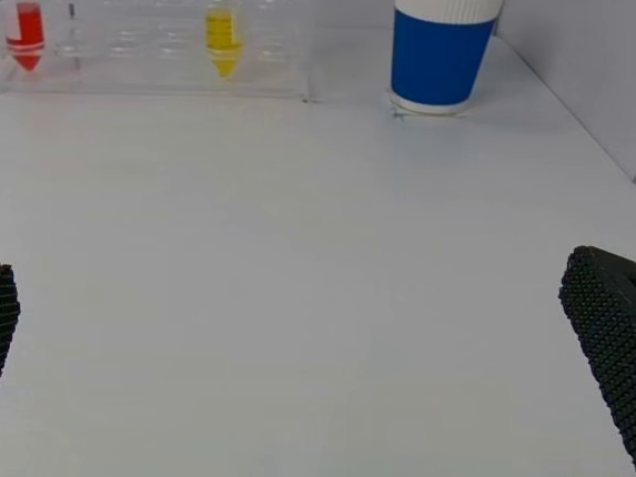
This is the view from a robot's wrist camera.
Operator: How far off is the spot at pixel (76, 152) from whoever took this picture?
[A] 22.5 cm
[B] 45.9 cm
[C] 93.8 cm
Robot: B
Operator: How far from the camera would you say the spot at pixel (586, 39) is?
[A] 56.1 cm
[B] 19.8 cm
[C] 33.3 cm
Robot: A
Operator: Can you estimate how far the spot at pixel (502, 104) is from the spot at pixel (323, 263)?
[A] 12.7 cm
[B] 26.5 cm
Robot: B
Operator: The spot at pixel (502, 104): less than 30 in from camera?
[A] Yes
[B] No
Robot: A
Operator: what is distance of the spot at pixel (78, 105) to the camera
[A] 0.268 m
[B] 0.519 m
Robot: B
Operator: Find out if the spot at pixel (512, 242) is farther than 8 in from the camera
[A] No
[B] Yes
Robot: B
